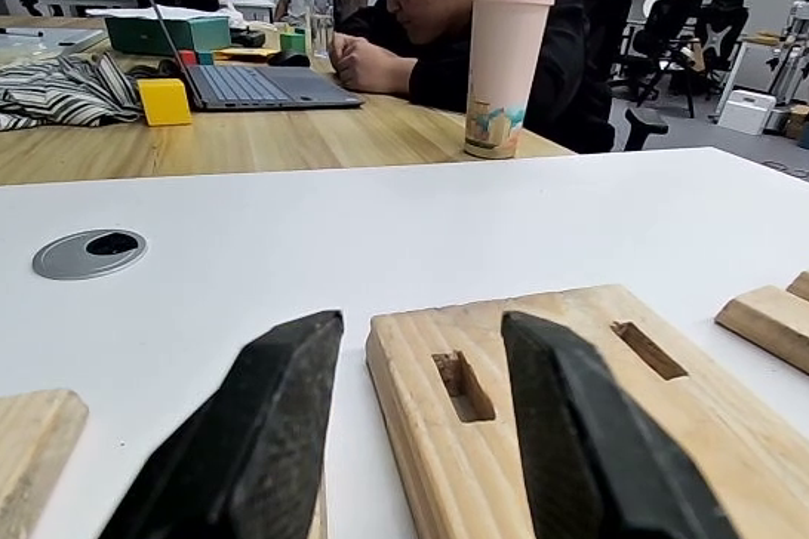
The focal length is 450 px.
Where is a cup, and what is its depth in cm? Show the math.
Position in the image: (508, 64)
Opposite edges: (470, 60), (536, 63)
Span in the image = √((536 - 470)² + (63 - 60)²) = 66 px
Real span ≈ 7.0 cm
Distance = focal length · real span / span in the image = 450 · 7.0 / 66 = 47.7 cm
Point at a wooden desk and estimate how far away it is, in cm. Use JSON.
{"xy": [191, 144], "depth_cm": 46.5}
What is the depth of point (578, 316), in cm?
21.1
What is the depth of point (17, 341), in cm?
20.8
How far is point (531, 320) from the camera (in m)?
0.089
